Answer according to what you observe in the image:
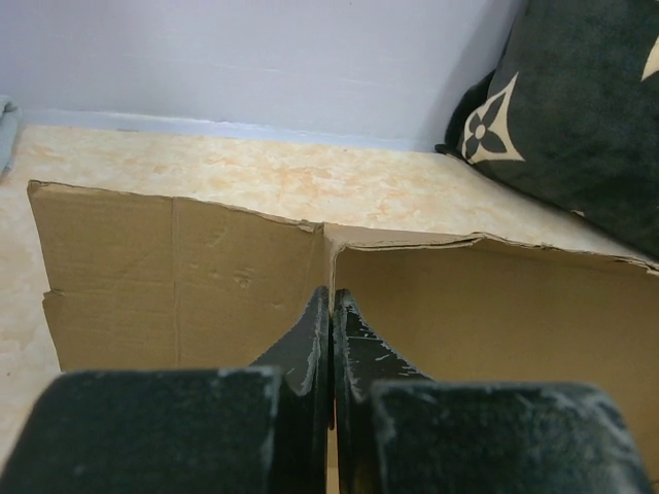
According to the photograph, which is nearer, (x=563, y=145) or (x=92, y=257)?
(x=92, y=257)

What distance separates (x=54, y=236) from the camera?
0.166 m

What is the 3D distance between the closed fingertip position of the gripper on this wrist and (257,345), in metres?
0.063

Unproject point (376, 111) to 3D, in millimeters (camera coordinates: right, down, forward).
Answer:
(65, -214, 631)

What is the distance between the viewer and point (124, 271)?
17.4 cm

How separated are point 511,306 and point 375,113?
493mm

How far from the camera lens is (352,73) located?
0.584 meters

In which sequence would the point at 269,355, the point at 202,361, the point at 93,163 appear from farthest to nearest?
1. the point at 93,163
2. the point at 202,361
3. the point at 269,355

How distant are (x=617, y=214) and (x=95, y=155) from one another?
65.2cm

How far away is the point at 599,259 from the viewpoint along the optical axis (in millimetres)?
190

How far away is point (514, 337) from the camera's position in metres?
0.209

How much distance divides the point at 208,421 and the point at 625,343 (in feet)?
0.825

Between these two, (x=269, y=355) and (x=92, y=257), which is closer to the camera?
(x=269, y=355)

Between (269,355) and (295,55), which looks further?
(295,55)

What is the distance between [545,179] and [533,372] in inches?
15.64

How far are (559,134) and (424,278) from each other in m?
0.412

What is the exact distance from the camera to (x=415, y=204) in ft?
1.745

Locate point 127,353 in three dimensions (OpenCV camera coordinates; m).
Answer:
(-0.099, 0.050, 0.190)

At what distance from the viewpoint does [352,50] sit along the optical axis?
56.3 centimetres

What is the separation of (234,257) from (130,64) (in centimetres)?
47.3

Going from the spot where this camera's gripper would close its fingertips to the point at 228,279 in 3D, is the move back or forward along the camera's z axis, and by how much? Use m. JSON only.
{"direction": "forward", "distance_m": 0.029}

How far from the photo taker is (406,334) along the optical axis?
0.662 ft

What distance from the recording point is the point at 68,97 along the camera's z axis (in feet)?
1.723

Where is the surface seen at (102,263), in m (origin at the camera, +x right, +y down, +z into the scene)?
(-0.100, 0.007, 0.172)

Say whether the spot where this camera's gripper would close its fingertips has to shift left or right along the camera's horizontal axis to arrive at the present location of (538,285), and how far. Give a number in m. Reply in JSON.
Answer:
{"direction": "right", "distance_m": 0.100}

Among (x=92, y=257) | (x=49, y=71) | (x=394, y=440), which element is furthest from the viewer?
(x=49, y=71)

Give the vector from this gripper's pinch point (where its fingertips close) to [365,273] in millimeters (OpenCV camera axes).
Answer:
(13, -7, 35)
